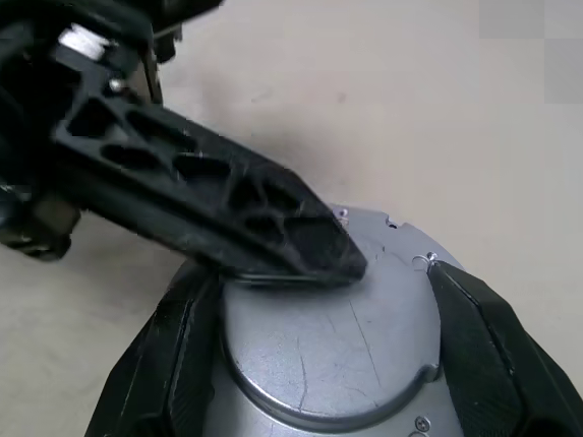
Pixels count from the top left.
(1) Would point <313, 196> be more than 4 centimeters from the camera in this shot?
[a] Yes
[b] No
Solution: [a]
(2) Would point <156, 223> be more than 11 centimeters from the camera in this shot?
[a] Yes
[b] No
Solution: [b]
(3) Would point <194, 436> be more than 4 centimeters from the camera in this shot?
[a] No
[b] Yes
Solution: [b]
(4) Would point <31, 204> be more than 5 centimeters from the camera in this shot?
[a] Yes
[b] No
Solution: [a]
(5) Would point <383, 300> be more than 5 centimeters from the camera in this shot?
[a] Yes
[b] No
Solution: [a]
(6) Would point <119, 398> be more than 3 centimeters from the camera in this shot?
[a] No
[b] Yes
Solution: [b]
